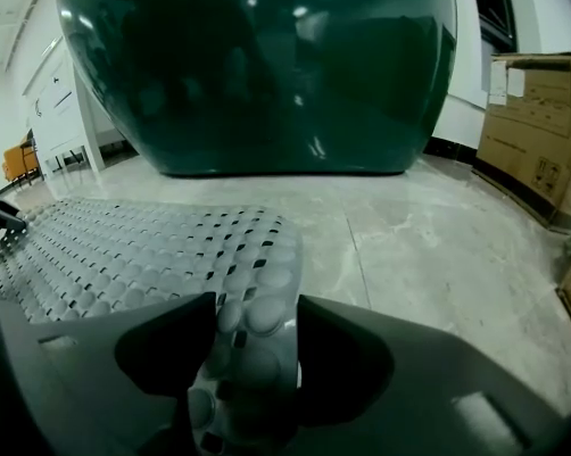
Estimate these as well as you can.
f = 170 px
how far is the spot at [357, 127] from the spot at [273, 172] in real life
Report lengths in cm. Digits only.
19.7
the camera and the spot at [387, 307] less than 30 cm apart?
yes
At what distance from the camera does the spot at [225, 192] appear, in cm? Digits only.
30.8
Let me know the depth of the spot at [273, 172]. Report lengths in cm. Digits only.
37.1
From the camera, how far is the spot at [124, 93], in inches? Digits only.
7.3
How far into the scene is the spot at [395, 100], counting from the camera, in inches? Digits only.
9.8
